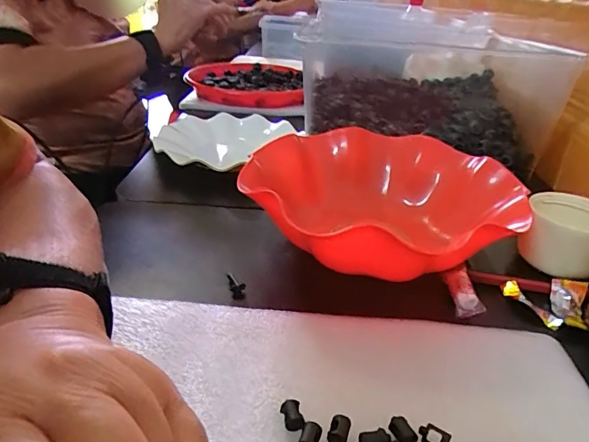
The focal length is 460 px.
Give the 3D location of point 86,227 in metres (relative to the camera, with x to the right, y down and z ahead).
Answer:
(-0.141, 0.004, 0.310)

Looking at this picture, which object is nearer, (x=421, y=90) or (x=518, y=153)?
(x=518, y=153)

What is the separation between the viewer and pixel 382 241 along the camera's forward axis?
28.1cm

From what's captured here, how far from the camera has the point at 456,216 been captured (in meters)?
0.40

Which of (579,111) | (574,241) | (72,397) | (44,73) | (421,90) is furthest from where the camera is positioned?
(421,90)

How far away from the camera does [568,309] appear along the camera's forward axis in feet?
1.10

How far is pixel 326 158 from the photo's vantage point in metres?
0.46

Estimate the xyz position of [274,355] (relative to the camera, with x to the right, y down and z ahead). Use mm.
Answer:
(-12, 80, 269)

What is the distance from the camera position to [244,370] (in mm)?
259

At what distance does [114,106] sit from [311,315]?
2.142ft

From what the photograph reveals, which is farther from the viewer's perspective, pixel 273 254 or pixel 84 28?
pixel 84 28

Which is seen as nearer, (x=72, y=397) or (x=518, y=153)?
(x=72, y=397)

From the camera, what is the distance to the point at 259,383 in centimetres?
25.1

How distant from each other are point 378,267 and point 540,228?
130mm

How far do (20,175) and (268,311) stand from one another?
0.18m

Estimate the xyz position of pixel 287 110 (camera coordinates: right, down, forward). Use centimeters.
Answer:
(-1.0, -17.1, 71.1)

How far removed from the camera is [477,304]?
1.061ft

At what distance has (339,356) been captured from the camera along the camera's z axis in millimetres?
270

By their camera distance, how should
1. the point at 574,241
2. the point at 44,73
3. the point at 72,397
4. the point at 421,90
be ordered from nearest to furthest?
1. the point at 72,397
2. the point at 574,241
3. the point at 44,73
4. the point at 421,90

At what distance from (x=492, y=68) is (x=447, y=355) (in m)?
0.51

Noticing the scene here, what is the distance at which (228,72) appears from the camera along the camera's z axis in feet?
2.82

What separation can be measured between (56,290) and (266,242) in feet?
0.67

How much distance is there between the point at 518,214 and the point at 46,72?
0.56 metres
